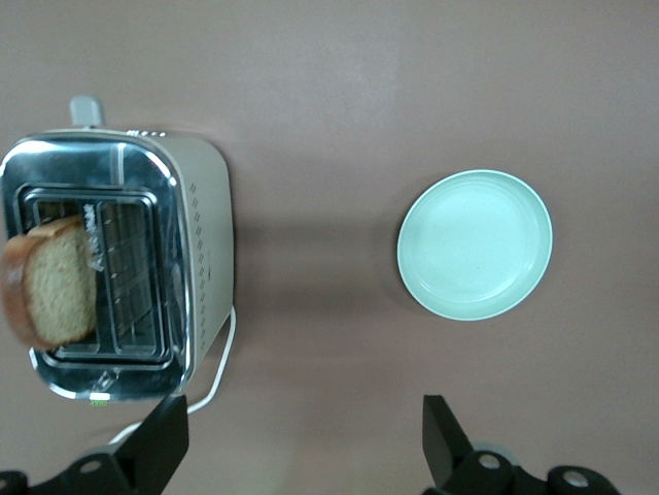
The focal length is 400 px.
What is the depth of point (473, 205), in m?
0.512
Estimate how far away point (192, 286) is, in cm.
36.1
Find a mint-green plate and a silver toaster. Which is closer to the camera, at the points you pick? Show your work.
Mint-green plate: pixel (476, 243), depth ≈ 52.5 cm
Silver toaster: pixel (202, 237), depth ≈ 38.7 cm
Depths: 38.7 < 52.5
Closer to the camera: silver toaster
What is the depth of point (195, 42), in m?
0.464
